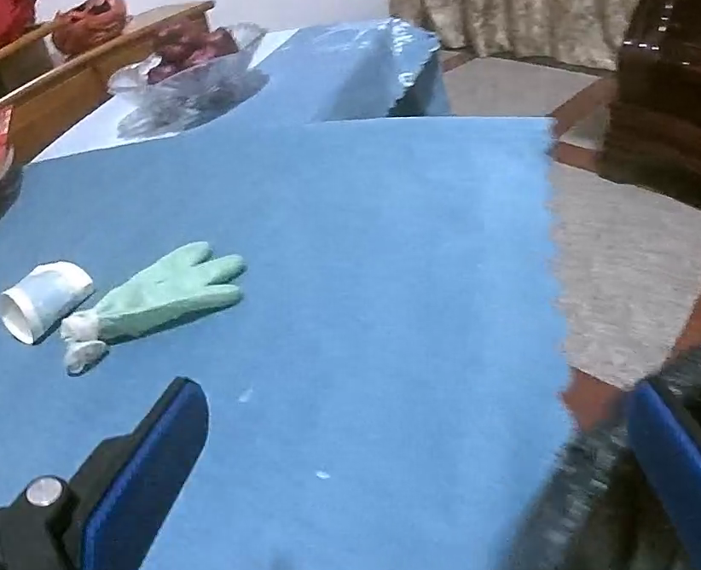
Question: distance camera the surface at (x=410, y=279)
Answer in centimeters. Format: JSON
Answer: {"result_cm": 36.8}

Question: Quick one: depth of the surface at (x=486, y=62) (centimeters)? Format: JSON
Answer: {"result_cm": 208.1}

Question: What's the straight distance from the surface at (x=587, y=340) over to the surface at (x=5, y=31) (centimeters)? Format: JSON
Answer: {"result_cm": 156.1}

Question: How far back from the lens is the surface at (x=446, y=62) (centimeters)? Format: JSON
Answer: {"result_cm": 216.8}

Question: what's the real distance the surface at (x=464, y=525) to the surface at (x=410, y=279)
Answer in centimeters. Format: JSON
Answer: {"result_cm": 18.4}

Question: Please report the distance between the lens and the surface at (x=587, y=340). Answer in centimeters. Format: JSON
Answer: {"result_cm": 89.4}

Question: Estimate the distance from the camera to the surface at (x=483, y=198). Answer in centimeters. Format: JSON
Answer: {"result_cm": 42.1}

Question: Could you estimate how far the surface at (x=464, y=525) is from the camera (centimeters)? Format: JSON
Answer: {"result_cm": 22.8}

